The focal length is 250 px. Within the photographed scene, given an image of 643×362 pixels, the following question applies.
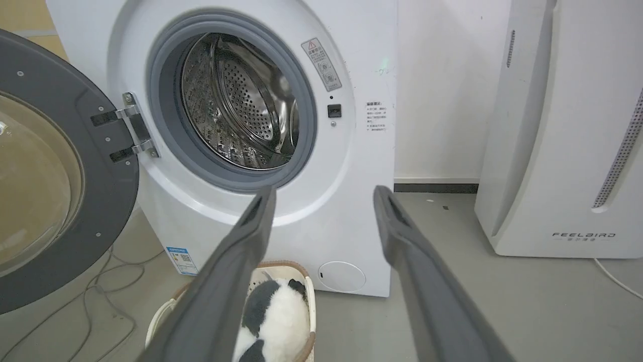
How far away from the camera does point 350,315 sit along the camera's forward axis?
1.952ft

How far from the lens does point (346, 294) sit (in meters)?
0.646

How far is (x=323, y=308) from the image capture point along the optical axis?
24.34 inches

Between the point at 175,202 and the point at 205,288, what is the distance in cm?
59.9

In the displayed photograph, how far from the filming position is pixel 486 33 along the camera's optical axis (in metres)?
0.702

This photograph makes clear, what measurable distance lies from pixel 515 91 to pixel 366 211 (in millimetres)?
445

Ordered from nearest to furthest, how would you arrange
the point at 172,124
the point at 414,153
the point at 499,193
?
the point at 172,124 → the point at 499,193 → the point at 414,153

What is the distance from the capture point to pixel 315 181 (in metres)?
0.487

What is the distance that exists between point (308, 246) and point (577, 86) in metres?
0.608

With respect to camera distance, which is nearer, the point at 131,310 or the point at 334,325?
the point at 334,325

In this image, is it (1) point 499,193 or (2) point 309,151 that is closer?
(2) point 309,151

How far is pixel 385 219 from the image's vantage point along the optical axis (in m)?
0.089

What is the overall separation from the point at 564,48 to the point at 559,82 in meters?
0.059

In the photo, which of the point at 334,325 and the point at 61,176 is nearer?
the point at 61,176

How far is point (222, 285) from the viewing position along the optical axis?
0.222 ft

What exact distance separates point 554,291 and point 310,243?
0.609 meters

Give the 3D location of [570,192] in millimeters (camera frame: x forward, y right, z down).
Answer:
(529, 560, 33)

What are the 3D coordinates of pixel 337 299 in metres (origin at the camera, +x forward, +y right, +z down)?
(0.636, 0.045, 0.314)

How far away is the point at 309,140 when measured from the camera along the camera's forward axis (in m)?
0.447

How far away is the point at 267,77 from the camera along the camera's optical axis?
2.570ft

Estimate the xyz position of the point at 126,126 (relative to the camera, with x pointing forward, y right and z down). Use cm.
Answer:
(48.1, -38.6, -10.3)

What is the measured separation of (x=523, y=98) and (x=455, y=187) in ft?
1.626

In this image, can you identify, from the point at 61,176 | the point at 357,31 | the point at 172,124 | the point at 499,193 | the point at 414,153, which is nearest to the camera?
the point at 357,31
